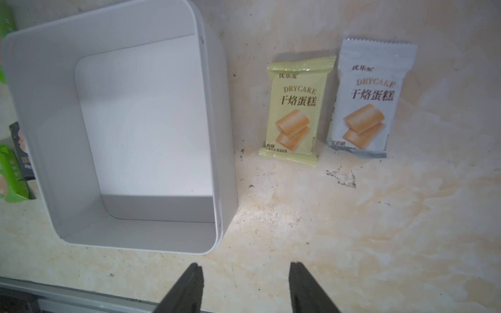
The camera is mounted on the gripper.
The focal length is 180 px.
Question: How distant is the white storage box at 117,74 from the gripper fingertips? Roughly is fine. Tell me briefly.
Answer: 9 inches from the fingertips.

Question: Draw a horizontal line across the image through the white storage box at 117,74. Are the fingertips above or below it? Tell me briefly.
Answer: The fingertips appear below the white storage box at 117,74 in the image.

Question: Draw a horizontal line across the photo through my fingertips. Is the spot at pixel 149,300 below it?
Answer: Yes.

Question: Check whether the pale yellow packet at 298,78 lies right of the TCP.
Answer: Yes

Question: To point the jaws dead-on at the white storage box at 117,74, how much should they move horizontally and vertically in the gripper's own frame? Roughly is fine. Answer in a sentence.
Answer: Go 6 inches left and 3 inches up.

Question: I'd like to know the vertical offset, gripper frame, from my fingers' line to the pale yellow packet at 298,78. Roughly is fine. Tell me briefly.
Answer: Around 3 inches up, I think.

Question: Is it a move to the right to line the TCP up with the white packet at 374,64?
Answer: Yes

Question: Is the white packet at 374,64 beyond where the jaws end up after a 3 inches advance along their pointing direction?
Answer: Yes

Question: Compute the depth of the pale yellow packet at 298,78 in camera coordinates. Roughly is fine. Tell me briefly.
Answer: 6 inches or so.

